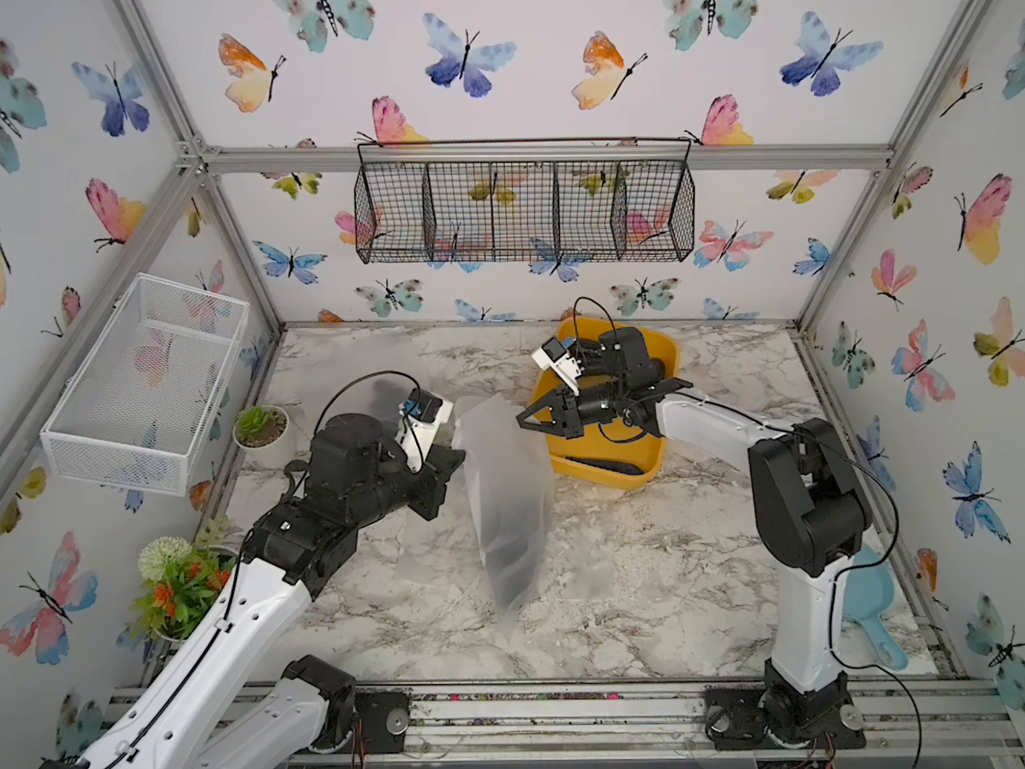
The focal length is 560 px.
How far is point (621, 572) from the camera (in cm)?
89.2
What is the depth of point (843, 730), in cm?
74.2
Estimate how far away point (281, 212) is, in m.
1.042
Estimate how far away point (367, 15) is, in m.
0.812
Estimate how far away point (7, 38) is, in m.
0.634
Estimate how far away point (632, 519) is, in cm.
94.3
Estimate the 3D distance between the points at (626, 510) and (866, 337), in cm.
59.2
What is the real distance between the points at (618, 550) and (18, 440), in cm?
79.1
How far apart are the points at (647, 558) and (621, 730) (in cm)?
24.9
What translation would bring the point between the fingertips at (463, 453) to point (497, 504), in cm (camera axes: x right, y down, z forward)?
4.3, 7.9, 4.3
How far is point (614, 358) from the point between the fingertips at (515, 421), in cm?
18.3
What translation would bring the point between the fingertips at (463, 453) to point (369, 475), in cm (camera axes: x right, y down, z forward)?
-8.3, 0.1, -16.5
